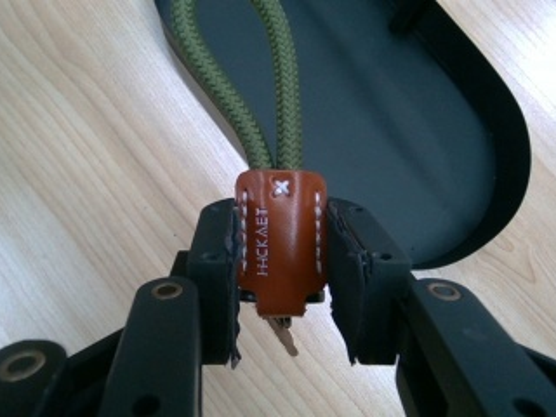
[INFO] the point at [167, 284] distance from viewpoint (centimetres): 7.2
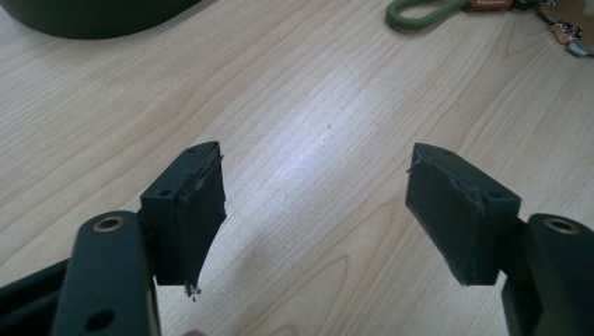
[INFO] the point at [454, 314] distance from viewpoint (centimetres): 13.8
